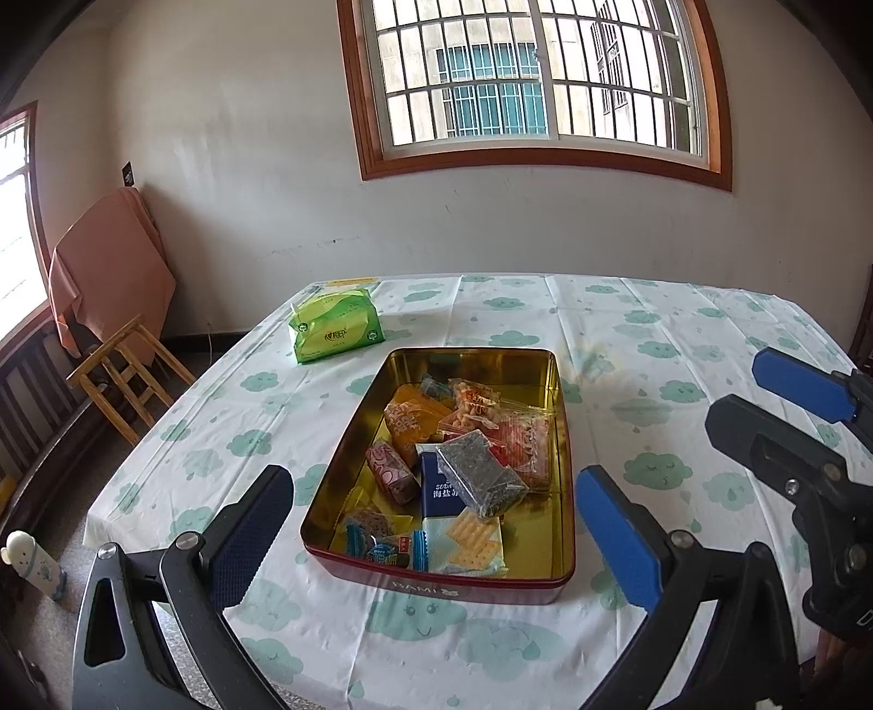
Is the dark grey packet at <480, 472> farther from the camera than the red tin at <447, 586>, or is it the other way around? The dark grey packet is deeper.
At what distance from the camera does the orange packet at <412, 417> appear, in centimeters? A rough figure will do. Its depth is about 30 centimeters.
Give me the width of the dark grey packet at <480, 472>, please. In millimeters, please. My estimate is 37 millimeters.
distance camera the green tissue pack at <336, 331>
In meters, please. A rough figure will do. The camera is 0.46 meters from the green tissue pack at <336, 331>.
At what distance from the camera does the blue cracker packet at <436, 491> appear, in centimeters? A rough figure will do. The depth is 24 centimeters.
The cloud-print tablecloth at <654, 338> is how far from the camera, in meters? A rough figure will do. It's roughly 0.42 meters from the lens.
